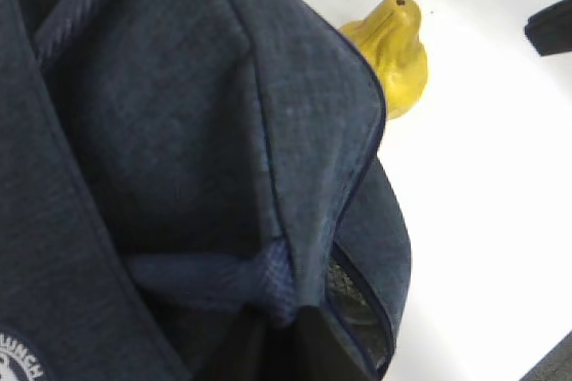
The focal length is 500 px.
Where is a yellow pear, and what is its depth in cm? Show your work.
Location: (386, 37)
Edge pixels: (374, 10), (420, 93)
Size in pixels = √((420 - 374)² + (93 - 10)²) = 95 px
Actual size ≈ 6.1 cm
Distance = focal length · actual size / size in pixels = 500 · 6.1 / 95 = 32.1 cm
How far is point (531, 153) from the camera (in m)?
0.408
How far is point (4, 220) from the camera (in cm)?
12.3
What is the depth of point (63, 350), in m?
0.121
